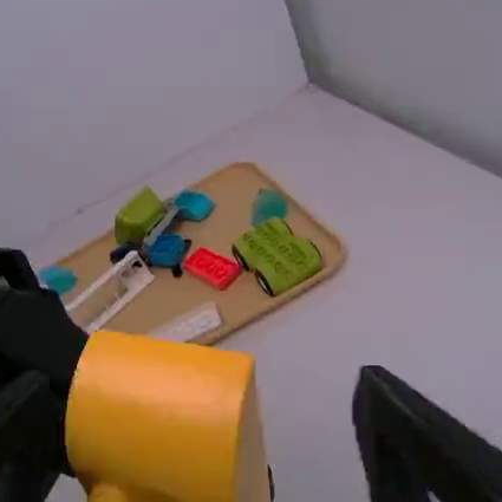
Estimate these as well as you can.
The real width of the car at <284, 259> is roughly 2.3 in.
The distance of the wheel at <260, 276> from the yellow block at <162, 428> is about 14.7 in.
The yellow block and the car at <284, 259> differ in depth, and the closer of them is the yellow block.
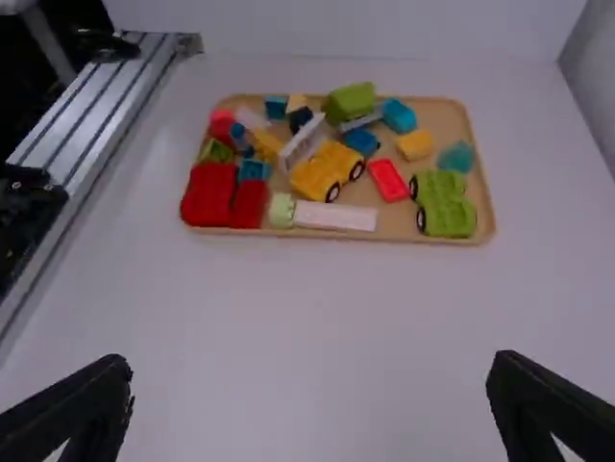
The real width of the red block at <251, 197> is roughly 1.5 in.
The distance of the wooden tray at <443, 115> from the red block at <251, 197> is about 12.6 in.
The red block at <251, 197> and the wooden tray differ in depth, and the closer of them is the red block.
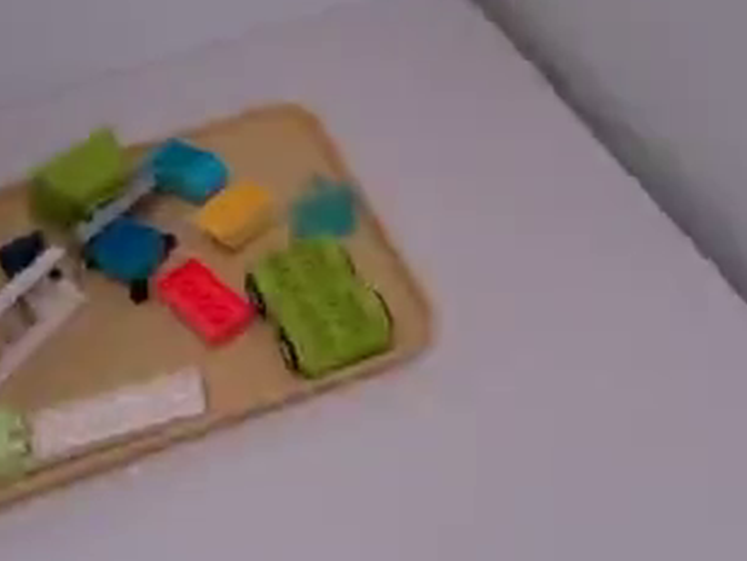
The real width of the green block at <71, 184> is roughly 1.5 in.
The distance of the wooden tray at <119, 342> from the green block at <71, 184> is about 4.3 in.
